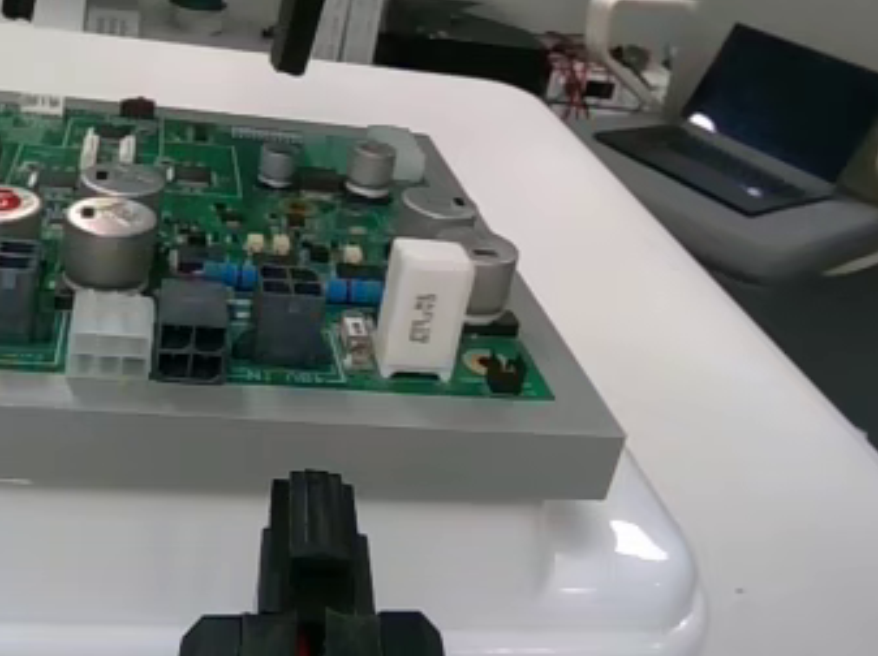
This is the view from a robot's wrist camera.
Prompt: To place a cup beside the white block @ (425, 295) on the side away from the white connector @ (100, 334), should it go left or right of the white block @ (425, 295) in the image?
Response: right

Prompt: After rotating the photo 90 degrees counterclockwise, is the white connector higher or lower than the white block @ (425, 295)?
Response: lower

